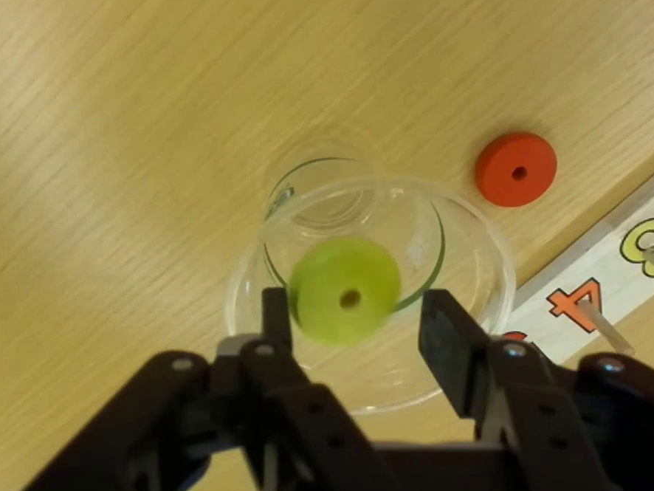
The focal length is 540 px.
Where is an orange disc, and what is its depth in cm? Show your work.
Location: (517, 164)
Edges: (475, 170), (556, 170)
Size in the image = 556 - 475 = 81 px
Physical size: about 3.8 cm
Depth = focal length * physical size / size in the image = 540 * 3.8 / 81 = 25.3 cm
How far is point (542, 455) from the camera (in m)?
0.085
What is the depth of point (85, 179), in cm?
26.8
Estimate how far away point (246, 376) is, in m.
0.116
